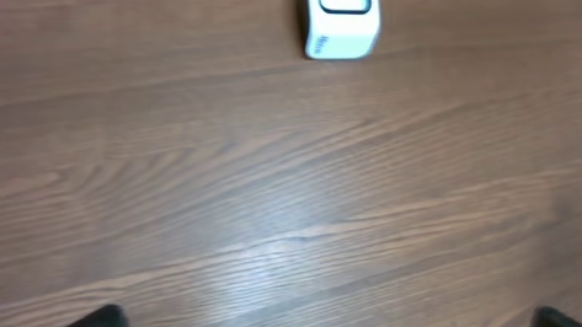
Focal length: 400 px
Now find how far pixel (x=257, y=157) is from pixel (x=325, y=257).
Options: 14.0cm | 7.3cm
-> 14.0cm
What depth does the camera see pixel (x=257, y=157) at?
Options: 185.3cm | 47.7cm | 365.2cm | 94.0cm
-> 47.7cm
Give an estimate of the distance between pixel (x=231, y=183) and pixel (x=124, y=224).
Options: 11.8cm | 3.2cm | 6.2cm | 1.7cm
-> 11.8cm
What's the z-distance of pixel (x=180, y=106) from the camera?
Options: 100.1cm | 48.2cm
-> 48.2cm
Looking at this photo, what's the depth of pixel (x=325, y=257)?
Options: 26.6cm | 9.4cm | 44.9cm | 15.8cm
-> 44.9cm
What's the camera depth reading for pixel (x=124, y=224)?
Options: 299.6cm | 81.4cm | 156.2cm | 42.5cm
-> 42.5cm
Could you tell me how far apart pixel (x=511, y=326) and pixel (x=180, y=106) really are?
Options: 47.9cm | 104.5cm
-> 47.9cm
